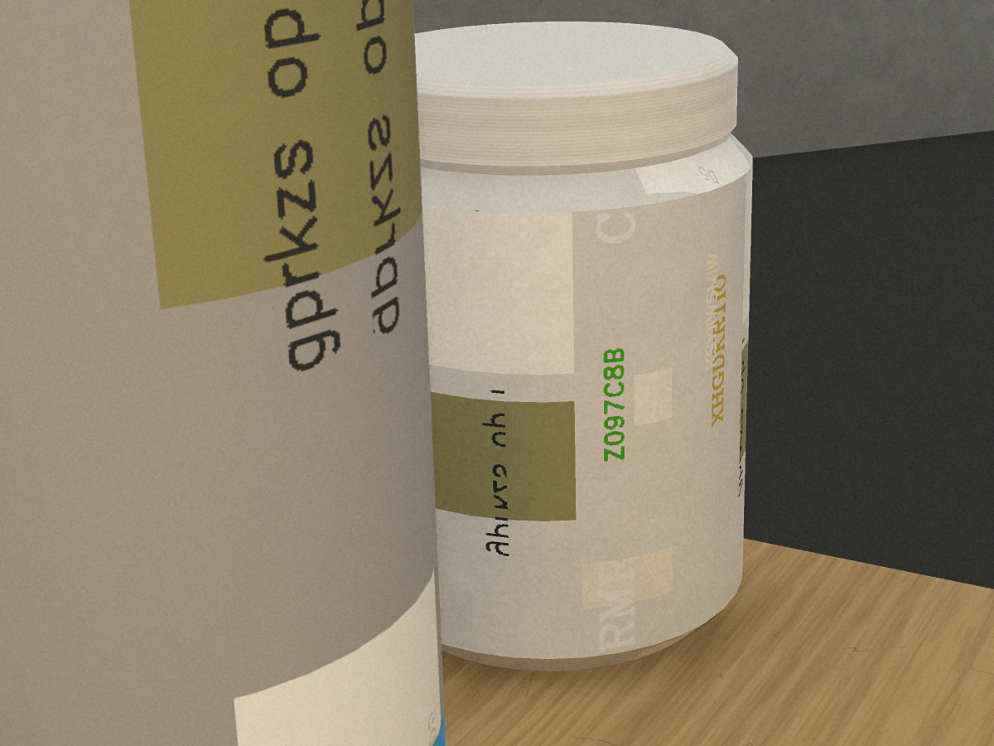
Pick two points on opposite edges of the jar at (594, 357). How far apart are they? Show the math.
Actual size ≈ 12.2 cm
Edges: (580, 21), (608, 665)
Apparent size = √((608 − 580)² + (665 − 21)²) = 645 px
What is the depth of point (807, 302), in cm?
298.8
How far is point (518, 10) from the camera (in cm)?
371.4
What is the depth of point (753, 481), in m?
2.270
